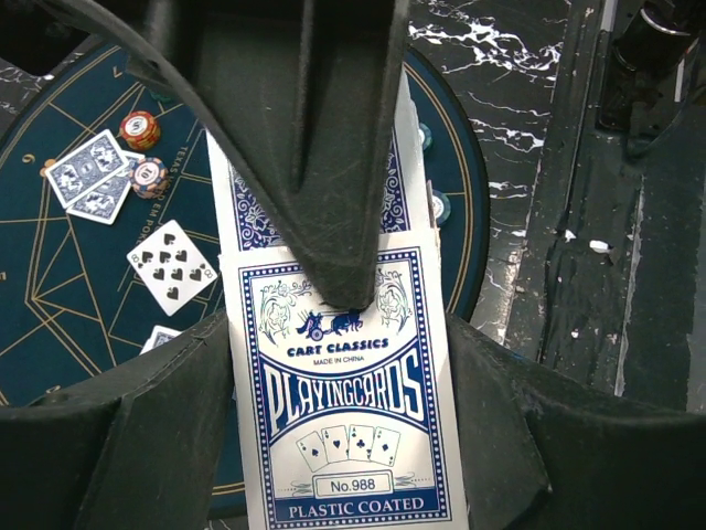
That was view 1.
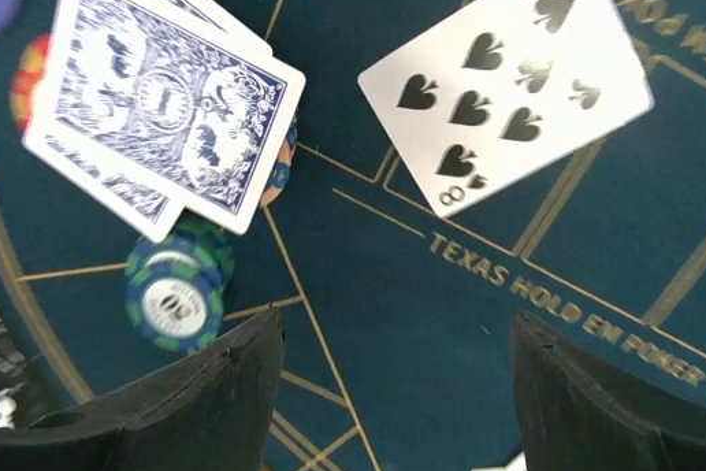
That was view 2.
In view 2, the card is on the left.
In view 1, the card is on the left.
